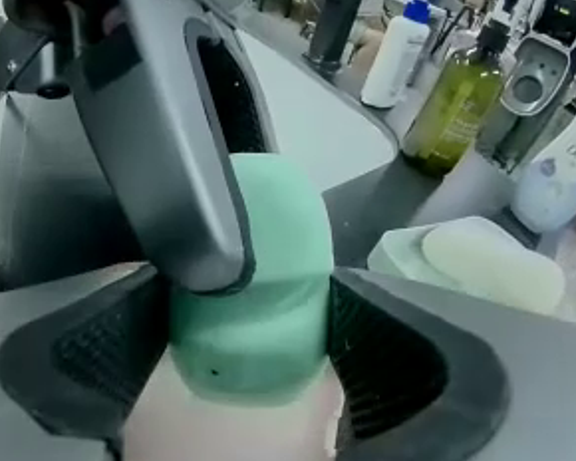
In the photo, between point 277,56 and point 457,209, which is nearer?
point 457,209

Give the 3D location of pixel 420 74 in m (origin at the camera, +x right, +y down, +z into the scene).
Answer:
(1.313, -1.388, 2.519)

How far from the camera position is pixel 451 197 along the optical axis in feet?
0.947

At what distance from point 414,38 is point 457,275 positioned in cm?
26.5

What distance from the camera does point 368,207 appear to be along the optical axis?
0.812 feet

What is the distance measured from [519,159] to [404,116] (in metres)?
2.106

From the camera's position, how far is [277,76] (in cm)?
35.5

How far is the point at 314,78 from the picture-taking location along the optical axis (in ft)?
1.244

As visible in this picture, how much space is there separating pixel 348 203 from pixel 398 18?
236 millimetres

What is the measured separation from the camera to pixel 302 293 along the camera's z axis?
0.074m

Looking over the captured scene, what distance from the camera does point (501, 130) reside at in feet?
5.642

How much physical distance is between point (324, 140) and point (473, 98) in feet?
0.474

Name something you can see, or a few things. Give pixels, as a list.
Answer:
- soap [249,281]

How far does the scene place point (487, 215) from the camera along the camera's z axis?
0.939 feet

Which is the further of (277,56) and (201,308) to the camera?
(277,56)

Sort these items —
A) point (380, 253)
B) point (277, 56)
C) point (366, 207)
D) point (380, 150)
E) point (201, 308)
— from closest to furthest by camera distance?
point (201, 308) → point (380, 253) → point (366, 207) → point (380, 150) → point (277, 56)

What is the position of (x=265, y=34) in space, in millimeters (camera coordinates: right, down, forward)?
(-35, -346, 460)

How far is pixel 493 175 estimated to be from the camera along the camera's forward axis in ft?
1.123
